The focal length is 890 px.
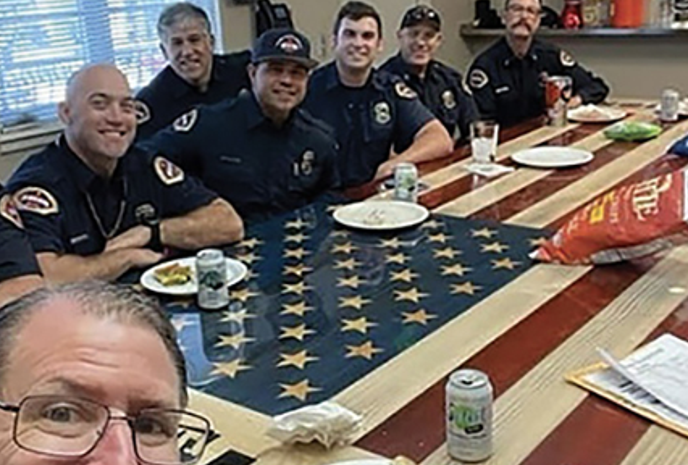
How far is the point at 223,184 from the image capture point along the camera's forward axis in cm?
279

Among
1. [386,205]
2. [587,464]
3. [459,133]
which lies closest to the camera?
[587,464]

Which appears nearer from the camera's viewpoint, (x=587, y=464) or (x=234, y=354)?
(x=587, y=464)

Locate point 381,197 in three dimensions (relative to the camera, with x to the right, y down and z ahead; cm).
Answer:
(11, -10, 256)

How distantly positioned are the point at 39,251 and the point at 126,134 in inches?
14.7

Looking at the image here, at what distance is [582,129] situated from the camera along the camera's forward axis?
3438 mm

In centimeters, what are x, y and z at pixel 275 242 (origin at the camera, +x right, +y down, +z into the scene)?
(-17, 3, 223)

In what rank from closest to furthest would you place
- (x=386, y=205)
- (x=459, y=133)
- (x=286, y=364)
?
1. (x=286, y=364)
2. (x=386, y=205)
3. (x=459, y=133)

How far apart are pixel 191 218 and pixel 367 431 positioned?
111 centimetres

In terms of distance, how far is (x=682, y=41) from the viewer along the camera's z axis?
4.94 metres

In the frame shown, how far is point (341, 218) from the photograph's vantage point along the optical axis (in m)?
2.34

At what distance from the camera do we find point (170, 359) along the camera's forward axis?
85 cm

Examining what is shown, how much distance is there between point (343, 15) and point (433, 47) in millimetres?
541

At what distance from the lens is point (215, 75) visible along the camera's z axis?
11.9 ft

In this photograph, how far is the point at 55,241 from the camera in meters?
2.14

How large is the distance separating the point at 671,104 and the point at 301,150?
1.61 m

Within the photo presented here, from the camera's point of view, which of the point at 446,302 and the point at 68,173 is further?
the point at 68,173

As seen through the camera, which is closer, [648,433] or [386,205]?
[648,433]

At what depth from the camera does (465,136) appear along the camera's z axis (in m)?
3.63

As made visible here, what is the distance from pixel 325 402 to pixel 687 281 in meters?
0.92

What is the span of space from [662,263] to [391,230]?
65cm

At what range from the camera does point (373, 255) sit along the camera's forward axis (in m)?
2.09

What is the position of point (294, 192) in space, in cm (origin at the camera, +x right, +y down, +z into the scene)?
(-15, -12, 279)
